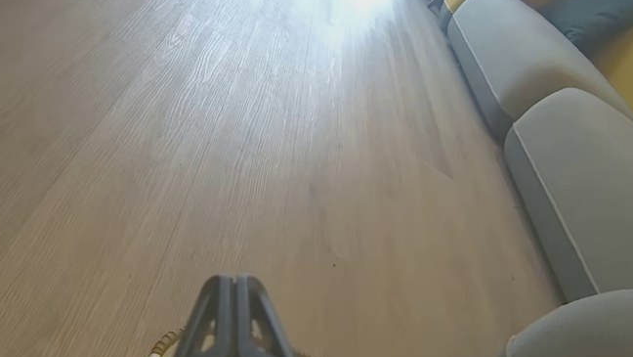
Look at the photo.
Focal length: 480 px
More than 10 inches between the camera and the spot at <35, 184>? Return a boolean. -> true
Which is further off, the spot at <54, 218> or the spot at <594, 145>? -> the spot at <594, 145>
Where along the depth axis is the spot at <343, 145>, counting from the camera (inches)? -> 48.9 inches
Which one is deeper in the image, the spot at <92, 290> or the spot at <161, 12>? -> the spot at <161, 12>
